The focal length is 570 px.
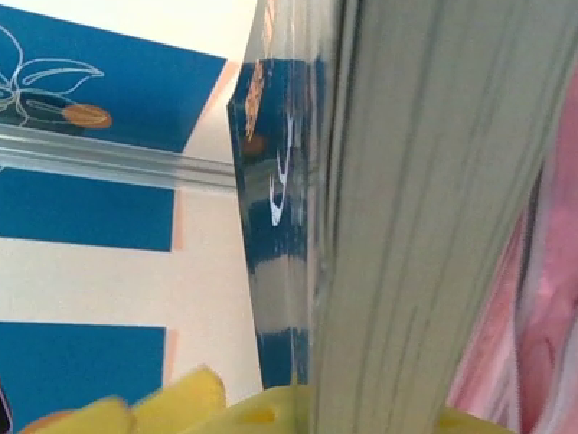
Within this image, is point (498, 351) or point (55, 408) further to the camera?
point (55, 408)

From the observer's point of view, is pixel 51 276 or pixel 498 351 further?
pixel 51 276

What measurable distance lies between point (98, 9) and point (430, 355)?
0.585 m

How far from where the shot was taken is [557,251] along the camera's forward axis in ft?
0.794

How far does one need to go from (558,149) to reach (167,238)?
0.662 metres

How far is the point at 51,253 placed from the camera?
0.779m

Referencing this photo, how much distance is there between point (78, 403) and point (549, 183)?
664 mm

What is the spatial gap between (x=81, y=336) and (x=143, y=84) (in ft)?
1.098

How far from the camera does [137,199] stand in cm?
84.3

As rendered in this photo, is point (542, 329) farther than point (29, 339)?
No

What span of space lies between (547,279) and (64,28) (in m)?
0.535

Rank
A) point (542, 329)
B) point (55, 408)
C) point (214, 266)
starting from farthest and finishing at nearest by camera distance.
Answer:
point (214, 266) > point (55, 408) > point (542, 329)

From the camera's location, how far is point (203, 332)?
81.3 cm

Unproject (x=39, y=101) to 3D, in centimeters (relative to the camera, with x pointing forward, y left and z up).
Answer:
(72.3, 30.5, 14.2)

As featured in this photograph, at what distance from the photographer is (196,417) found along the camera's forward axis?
0.926ft

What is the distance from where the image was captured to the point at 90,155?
32.30 inches

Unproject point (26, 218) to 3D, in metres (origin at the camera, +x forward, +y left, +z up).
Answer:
(0.781, 0.346, -0.002)

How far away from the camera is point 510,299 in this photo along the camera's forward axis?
0.882ft

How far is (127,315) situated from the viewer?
0.786 m

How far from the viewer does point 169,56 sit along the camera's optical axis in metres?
0.637

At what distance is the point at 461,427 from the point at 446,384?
0.70 inches

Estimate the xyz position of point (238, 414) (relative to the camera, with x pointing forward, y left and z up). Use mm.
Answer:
(82, 7, -28)

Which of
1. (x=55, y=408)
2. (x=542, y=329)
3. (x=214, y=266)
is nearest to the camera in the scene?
(x=542, y=329)
